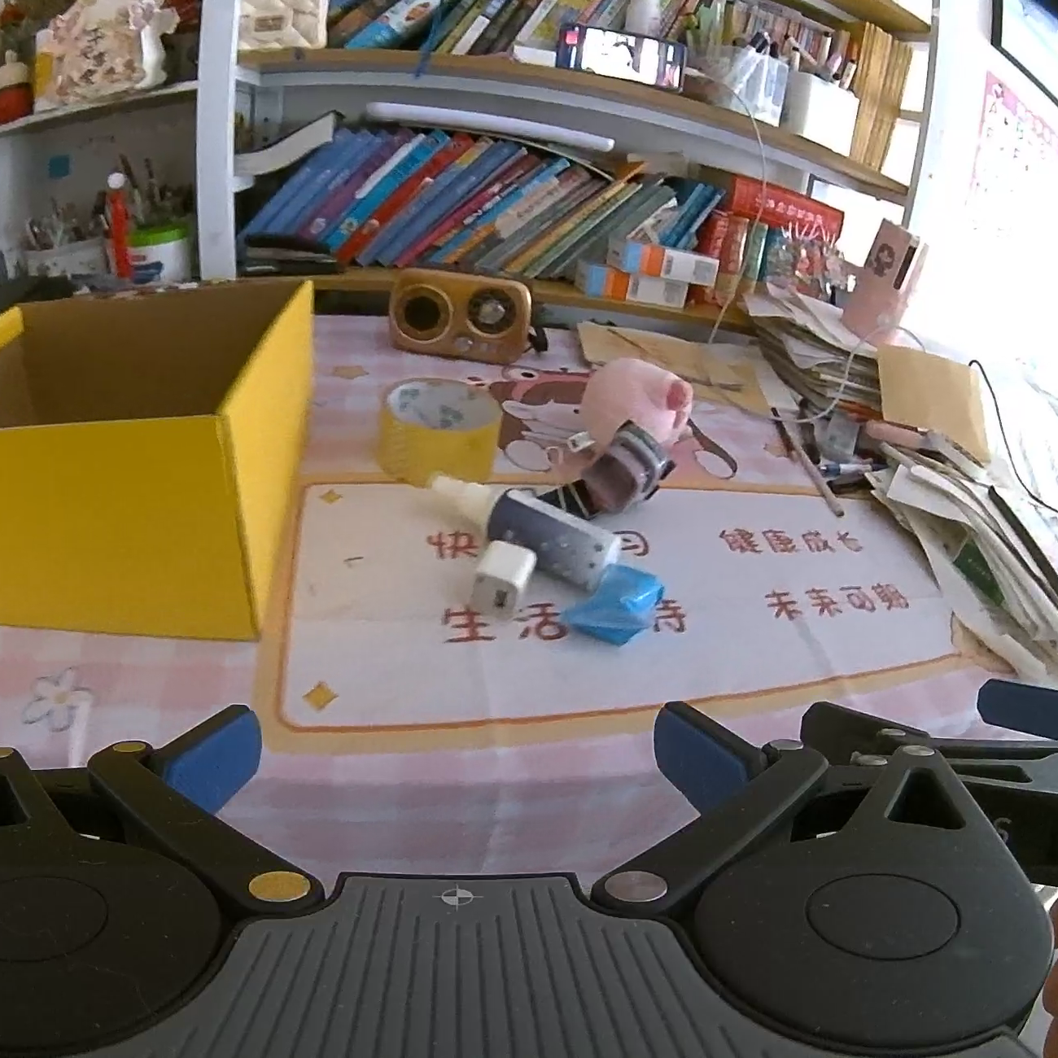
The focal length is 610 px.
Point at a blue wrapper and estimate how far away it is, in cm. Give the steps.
Pixel: (614, 607)
Endpoints: (597, 587), (642, 632)
Apparent size = √((642 − 597)² + (632 − 587)²) = 64 px
Actual size ≈ 3.2 cm
Depth = focal length × actual size / apparent size = 610 × 3.2 / 64 = 30.5 cm
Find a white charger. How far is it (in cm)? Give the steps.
Pixel: (504, 580)
Endpoints: (489, 614), (512, 545)
Apparent size = √((512 − 489)² + (614 − 545)²) = 73 px
Actual size ≈ 3.7 cm
Depth = focal length × actual size / apparent size = 610 × 3.7 / 73 = 30.9 cm
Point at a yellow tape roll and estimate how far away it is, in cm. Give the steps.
Pixel: (439, 432)
Endpoints: (378, 428), (498, 437)
Apparent size = √((498 − 378)² + (437 − 428)²) = 120 px
Actual size ≈ 7.9 cm
Depth = focal length × actual size / apparent size = 610 × 7.9 / 120 = 40.2 cm
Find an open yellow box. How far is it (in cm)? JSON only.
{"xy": [76, 489], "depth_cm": 21.4}
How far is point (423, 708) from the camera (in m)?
0.263
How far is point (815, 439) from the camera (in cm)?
54.0
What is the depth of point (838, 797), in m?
0.076
